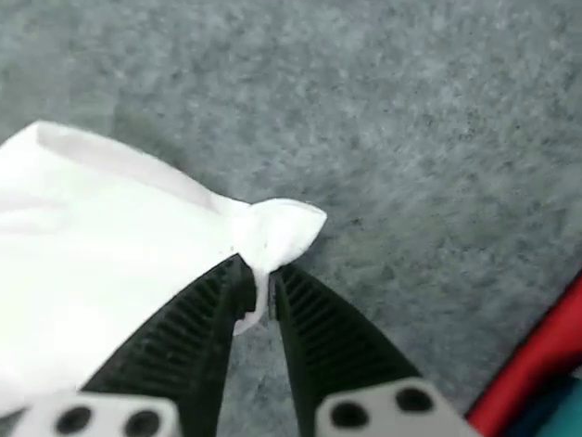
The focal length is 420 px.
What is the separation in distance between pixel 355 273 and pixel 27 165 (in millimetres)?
105

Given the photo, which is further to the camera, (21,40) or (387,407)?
(21,40)

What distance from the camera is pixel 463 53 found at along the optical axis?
0.425 feet

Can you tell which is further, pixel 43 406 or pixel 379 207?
pixel 379 207

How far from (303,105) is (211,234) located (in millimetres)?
49

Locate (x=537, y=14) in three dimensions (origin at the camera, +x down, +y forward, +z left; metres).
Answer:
(-0.062, 0.128, -0.075)

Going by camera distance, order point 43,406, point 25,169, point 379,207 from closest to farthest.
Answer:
point 43,406, point 25,169, point 379,207

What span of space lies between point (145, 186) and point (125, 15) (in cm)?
4.9

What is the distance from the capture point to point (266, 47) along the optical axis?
12.4 cm

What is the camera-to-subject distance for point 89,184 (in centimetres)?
12.1

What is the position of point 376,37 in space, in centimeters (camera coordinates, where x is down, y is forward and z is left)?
(-5.4, 12.6, -2.6)

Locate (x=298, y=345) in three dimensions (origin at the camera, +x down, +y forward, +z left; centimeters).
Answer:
(2.9, 9.6, -0.2)

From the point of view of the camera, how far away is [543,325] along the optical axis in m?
0.154

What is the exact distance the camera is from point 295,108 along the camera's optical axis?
129mm

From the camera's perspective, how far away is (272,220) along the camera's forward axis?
125mm

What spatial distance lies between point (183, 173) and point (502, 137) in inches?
4.04

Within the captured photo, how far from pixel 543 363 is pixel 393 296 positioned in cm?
5.9

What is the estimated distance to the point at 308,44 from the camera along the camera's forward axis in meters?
0.125

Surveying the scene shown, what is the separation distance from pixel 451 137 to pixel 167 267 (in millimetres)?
98

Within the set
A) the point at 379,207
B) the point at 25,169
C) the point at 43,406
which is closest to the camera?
the point at 43,406

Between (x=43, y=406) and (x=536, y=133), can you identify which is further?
(x=536, y=133)

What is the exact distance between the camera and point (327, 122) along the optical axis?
0.131 metres

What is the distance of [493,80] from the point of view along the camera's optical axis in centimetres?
13.3
